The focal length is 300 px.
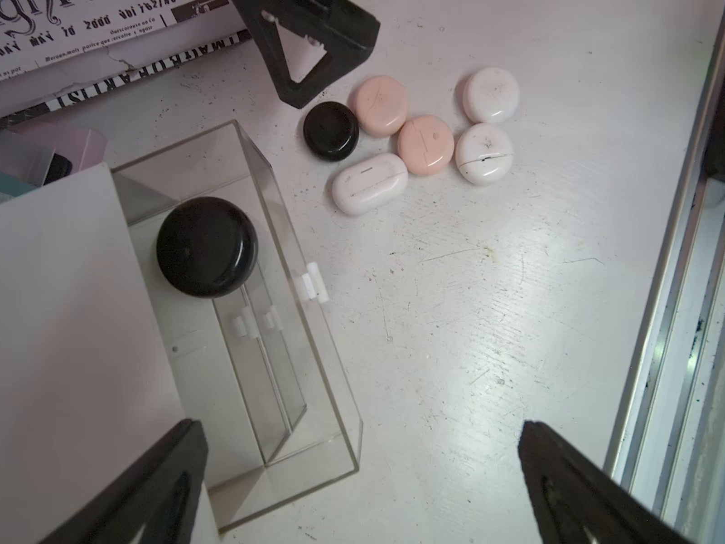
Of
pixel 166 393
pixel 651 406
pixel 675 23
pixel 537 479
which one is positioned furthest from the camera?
pixel 675 23

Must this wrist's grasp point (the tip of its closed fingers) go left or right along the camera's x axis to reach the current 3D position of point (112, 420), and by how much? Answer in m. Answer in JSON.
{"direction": "left", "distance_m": 0.104}

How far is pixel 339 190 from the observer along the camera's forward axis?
0.854ft

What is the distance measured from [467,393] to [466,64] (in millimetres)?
283

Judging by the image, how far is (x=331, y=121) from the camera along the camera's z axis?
26.6 centimetres

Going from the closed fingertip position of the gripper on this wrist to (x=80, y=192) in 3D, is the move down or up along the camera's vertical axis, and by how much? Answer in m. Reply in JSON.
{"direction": "up", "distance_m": 0.080}

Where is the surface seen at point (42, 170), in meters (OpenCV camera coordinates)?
(-0.261, -0.078, 0.258)

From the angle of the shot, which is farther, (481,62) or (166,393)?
(481,62)

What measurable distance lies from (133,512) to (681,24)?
491 millimetres

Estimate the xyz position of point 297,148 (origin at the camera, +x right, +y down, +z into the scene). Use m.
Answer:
(-0.059, -0.107, 0.283)

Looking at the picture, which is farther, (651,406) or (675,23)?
(675,23)

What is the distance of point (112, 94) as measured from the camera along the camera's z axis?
293 millimetres

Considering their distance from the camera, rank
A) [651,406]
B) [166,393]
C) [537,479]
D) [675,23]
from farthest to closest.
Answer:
1. [675,23]
2. [651,406]
3. [166,393]
4. [537,479]

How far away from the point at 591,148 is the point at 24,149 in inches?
19.44

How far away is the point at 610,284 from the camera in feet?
0.853

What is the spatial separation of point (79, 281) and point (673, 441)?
41.8 centimetres

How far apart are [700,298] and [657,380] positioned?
0.080 m

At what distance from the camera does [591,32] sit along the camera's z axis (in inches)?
10.93

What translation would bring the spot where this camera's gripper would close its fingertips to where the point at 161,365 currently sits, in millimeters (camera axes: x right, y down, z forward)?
(-86, -13, 32)

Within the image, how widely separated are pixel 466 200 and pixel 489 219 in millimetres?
25

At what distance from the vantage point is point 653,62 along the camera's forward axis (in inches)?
10.75

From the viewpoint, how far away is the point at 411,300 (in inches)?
10.50

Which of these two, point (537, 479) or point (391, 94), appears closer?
point (537, 479)

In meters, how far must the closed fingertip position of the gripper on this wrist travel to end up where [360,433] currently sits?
0.181

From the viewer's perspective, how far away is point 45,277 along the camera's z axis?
13.3 centimetres

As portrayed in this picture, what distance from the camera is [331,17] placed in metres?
0.156

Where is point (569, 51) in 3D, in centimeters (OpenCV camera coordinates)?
(19.8, -19.7, 27.7)
